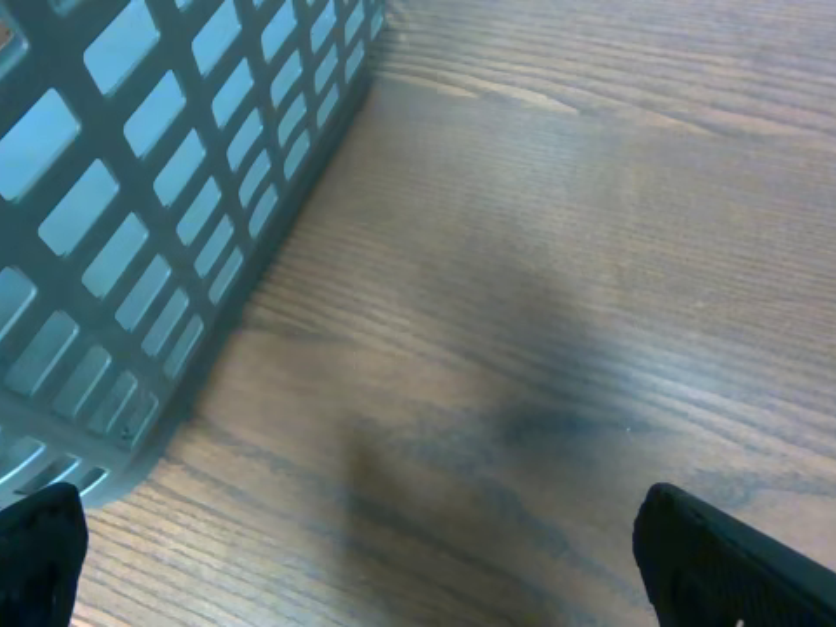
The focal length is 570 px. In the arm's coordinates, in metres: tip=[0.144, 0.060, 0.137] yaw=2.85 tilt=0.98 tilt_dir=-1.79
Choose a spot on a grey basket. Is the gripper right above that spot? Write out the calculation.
Grey basket: pixel (65, 148)
Where the gripper would land: (395, 584)
Error right in the picture ≈ -0.070 m
Error up in the picture ≈ 0.082 m
Picture right, in the arm's axes = (cos(yaw), sin(yaw)) = (cos(2.85), sin(2.85)) = (-0.958, 0.287)
Picture up, in the arm's axes = (-sin(yaw), cos(yaw)) = (-0.287, -0.958)
Move = error right × picture right + error up × picture up = -0.070 × (-0.958, 0.287) + 0.082 × (-0.287, -0.958) = (0.044, -0.099) m
Goal = tip + move = (0.144, 0.060) + (0.044, -0.099) = (0.188, -0.039) m
Distance to move = √(0.044² + (-0.099)²) = 0.108 m
Lined up (within 0.02 m)? 0.108 ≥ 0.02, so no
